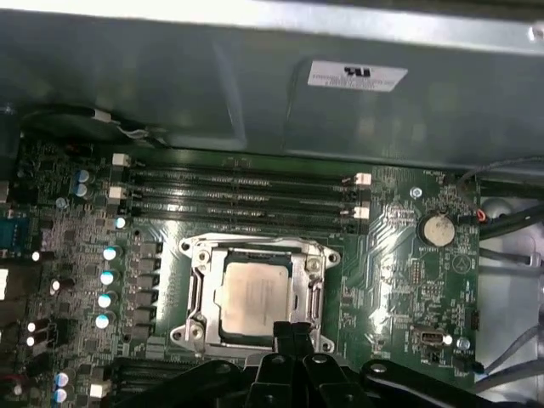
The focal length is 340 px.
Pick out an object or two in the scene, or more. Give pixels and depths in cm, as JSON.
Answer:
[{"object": "cpu cover", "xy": [197, 293], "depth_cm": 20.8}, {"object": "coin battery", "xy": [438, 229], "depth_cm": 21.3}]

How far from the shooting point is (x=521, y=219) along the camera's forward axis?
228 mm

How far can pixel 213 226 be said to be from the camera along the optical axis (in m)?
0.216

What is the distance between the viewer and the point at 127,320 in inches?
8.26

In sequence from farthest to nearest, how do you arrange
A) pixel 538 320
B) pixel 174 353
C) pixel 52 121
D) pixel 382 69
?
1. pixel 538 320
2. pixel 174 353
3. pixel 52 121
4. pixel 382 69

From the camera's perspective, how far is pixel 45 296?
0.210 meters

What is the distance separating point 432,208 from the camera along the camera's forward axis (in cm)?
22.0

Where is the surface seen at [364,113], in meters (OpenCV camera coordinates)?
(0.040, -0.040, 0.142)

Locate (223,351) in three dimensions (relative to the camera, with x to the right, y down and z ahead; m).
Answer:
(-0.029, 0.089, 0.209)

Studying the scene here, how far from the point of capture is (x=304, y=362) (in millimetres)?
114

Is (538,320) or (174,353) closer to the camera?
(174,353)

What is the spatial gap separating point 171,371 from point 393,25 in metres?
0.214

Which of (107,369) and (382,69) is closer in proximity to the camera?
(382,69)

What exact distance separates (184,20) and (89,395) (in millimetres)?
210

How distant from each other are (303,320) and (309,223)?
60 millimetres

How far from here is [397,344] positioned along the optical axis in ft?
0.699

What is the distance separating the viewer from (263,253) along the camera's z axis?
0.212 metres

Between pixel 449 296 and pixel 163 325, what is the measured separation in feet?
0.601
